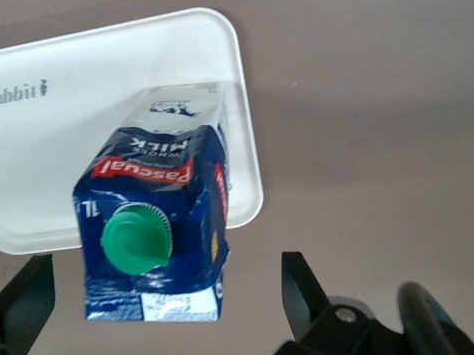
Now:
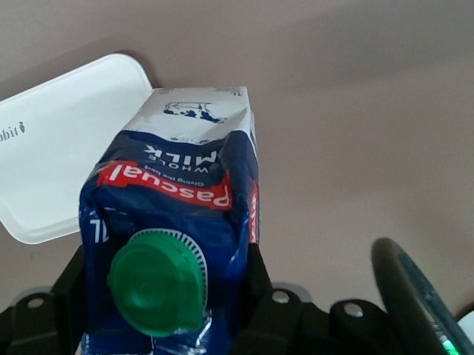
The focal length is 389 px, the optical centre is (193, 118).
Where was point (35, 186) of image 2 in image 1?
[39, 174]
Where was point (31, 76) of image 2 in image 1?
[77, 18]
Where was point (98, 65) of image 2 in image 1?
[176, 19]
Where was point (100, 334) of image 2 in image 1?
moved
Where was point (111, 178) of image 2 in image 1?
moved
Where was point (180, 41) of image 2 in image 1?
[295, 8]
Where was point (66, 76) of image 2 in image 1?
[127, 27]
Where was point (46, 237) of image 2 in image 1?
[34, 249]
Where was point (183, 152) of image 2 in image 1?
moved
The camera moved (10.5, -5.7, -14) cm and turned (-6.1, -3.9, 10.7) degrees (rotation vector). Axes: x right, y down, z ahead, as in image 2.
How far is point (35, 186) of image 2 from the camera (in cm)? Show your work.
Match in image 1: (39, 174)
Lens distortion: small
With the camera's turn undone = (39, 174) rotated by (6.1, 3.9, -10.7) degrees = (79, 156)
Shift in x = 79 - 35 = 44 px
Pixels from centre = 79 - 193 = -114 px
Depth = (focal length * move right - pixels from centre * move ahead) / shift = (389 * 10.5 - (-114) * (-14)) / 44 = (4084.5 - 1596) / 44 = 2488.5 / 44 = 56.6 cm
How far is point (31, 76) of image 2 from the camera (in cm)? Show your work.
Match in image 1: (77, 18)
Lens distortion: small
With the camera's turn undone = (77, 18) rotated by (6.1, 3.9, -10.7) degrees = (82, -3)
Shift in y = -3 - 76 = -79 px
Pixels from centre = -3 - 118 = -121 px
Depth = (focal length * move down - pixels from centre * move ahead) / shift = (389 * (-5.7) - (-121) * (-14)) / (-79) = (-2217.3 - 1694) / (-79) = -3911.3 / (-79) = 49.5 cm
